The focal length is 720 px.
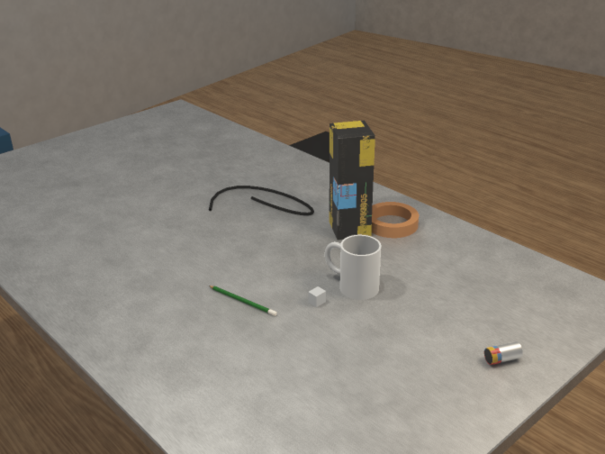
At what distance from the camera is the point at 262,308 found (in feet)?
3.956

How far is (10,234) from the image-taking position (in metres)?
1.440

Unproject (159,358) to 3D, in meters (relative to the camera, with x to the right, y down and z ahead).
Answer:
(-0.220, 0.203, 1.107)

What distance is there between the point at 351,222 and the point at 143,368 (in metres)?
0.503

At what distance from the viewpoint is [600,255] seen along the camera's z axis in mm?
2616

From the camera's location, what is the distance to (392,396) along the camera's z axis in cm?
103.2

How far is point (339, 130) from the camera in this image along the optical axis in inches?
52.34

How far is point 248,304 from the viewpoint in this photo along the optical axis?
4.003ft

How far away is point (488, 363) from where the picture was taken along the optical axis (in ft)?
3.573

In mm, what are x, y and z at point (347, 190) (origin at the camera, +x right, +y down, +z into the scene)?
(85, -68, 1353)

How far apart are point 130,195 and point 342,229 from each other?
0.498 meters

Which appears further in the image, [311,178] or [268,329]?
[311,178]

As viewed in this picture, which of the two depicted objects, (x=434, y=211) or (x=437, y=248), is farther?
(x=434, y=211)

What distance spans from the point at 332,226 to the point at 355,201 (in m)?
0.091

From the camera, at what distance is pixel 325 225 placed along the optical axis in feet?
4.771

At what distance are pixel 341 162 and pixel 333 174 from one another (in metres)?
0.056

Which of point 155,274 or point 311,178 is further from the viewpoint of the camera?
point 311,178
